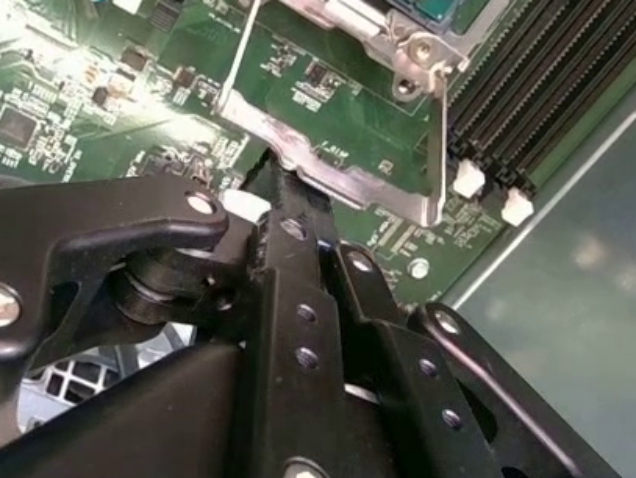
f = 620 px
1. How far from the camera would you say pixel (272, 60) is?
7 inches
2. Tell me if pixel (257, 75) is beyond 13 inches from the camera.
no
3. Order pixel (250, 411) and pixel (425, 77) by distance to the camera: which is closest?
pixel (250, 411)
